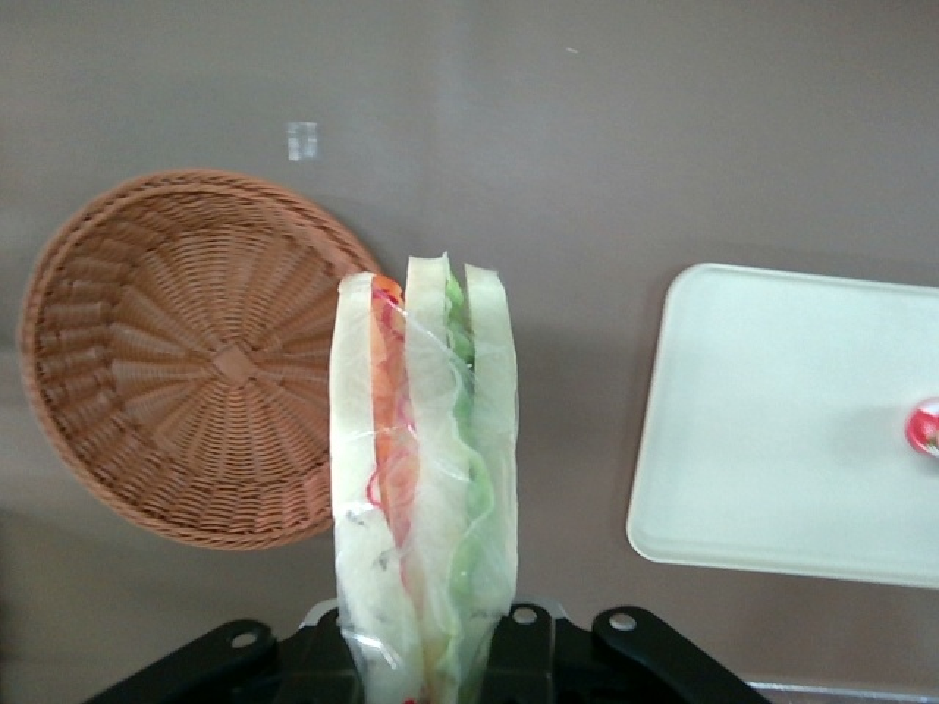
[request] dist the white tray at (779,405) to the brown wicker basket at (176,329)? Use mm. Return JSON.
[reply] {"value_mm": 508}
